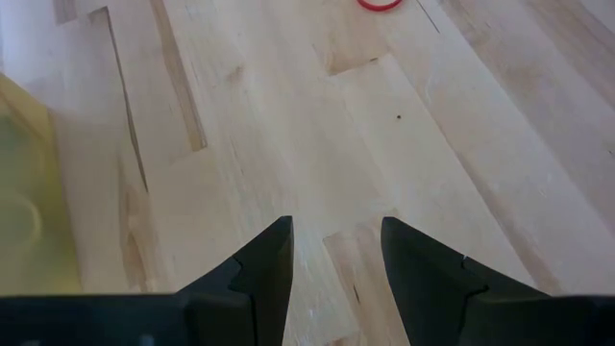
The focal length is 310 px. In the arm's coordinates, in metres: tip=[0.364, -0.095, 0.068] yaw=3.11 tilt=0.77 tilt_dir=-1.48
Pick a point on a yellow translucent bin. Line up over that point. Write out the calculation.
Yellow translucent bin: pixel (39, 270)
Spot straight below the gripper: (343, 257)
Offset right in the image ~ -0.150 m
Offset up in the image ~ -0.008 m
Image right, in the arm's axes = (cos(yaw), sin(yaw)) = (cos(3.11), sin(3.11)) = (-1.000, 0.032)
Image up, in the arm's axes = (-sin(yaw), cos(yaw)) = (-0.032, -1.000)
Move = offset right * image right + offset up * image up = -0.150 * (-1.000, 0.032) + (-0.008) * (-0.032, -1.000) = (0.150, 0.003) m
New position = tip + move = (0.364, -0.095) + (0.150, 0.003) = (0.514, -0.092) m
Distance to move = sqrt(0.150**2 + 0.003**2) = 0.150 m
Lined up already (within 0.02 m)? 0.150 >= 0.02, so no
